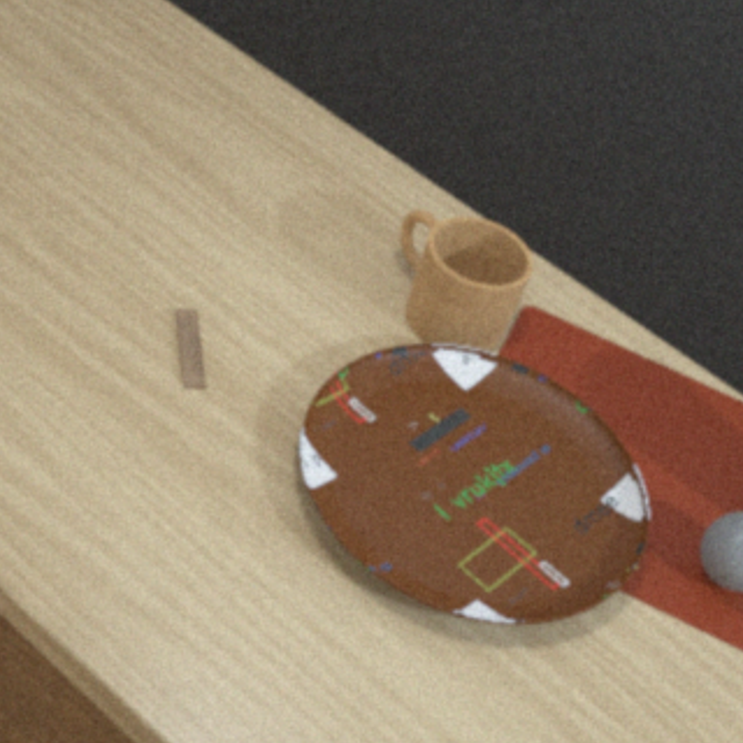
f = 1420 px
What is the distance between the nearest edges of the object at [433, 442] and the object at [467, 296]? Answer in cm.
0.9 centimeters.
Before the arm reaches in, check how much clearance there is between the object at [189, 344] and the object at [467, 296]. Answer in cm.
16.5 centimeters.
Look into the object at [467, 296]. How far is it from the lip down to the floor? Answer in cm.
7.0 centimeters.
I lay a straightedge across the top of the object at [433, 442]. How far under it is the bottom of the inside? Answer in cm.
1.5 centimeters.
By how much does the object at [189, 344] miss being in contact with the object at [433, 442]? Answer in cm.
7.5 centimeters.
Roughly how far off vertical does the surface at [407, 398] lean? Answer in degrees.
90 degrees.
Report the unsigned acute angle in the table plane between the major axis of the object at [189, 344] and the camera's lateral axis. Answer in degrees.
80 degrees.
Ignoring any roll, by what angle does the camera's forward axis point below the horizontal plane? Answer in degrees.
43 degrees.
